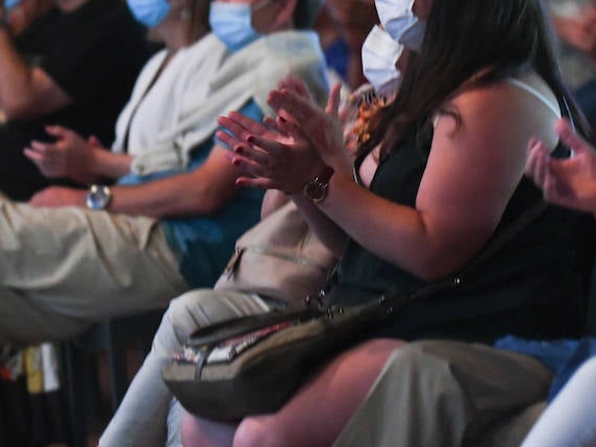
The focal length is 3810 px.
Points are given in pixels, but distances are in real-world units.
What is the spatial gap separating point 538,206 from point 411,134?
331 mm

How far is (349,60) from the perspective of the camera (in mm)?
12345

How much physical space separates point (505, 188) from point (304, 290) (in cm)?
111

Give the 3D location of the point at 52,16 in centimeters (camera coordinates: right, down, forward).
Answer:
(-74, -62, 1148)

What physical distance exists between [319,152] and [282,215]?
122cm

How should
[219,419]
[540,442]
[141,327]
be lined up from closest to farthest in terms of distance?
[540,442], [219,419], [141,327]

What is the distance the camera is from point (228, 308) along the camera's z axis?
759 centimetres

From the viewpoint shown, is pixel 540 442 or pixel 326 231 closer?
pixel 540 442

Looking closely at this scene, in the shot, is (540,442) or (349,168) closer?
(540,442)

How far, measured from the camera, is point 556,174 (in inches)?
243

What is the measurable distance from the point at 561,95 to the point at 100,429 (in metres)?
4.24

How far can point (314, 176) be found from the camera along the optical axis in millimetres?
6744

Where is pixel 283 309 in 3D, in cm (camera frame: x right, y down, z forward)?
(-3, 16, 694)

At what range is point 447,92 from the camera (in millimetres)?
6900

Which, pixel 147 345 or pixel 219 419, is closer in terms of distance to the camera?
pixel 219 419

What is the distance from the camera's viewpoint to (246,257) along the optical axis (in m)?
7.93

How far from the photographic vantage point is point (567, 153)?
7078 mm

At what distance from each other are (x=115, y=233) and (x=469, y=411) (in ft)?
11.2

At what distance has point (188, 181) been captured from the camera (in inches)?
370

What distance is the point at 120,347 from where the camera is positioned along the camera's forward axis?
9.46 metres

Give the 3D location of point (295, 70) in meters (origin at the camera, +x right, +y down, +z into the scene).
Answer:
(-0.01, -0.38, 9.54)

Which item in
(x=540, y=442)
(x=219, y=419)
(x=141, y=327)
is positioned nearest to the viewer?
(x=540, y=442)

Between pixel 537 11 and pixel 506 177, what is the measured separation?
498 mm
